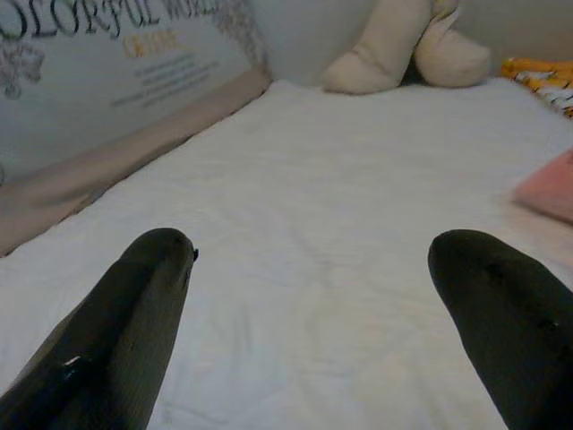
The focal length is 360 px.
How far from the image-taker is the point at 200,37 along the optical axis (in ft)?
3.073

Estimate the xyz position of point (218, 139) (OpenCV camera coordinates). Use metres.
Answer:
(-0.151, -0.163, 0.817)

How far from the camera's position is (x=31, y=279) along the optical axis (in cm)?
42.4

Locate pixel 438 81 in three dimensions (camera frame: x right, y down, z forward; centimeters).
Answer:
(43.0, -36.8, 102.4)

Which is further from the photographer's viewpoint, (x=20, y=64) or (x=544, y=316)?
(x=20, y=64)

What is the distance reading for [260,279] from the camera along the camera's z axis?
0.371m

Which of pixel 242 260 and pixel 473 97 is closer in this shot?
pixel 242 260

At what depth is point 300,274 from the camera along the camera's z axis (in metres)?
0.373

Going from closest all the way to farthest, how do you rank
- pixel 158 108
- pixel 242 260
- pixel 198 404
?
1. pixel 198 404
2. pixel 242 260
3. pixel 158 108

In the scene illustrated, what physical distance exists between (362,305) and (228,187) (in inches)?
13.03

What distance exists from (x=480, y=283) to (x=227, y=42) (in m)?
1.124

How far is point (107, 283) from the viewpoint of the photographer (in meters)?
0.071

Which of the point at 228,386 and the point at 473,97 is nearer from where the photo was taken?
the point at 228,386

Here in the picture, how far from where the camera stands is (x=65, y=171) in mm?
606

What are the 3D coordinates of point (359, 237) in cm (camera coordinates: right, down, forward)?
(8.5, 3.0, 42.1)

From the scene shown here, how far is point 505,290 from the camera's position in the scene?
0.072m

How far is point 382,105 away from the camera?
91.4 centimetres

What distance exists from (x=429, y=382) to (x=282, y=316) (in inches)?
4.96

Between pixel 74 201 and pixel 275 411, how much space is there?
0.515 metres

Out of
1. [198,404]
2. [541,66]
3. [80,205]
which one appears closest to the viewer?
[198,404]

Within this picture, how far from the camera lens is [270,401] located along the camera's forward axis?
0.840ft

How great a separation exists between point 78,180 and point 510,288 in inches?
26.80

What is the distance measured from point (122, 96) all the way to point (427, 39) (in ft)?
2.667
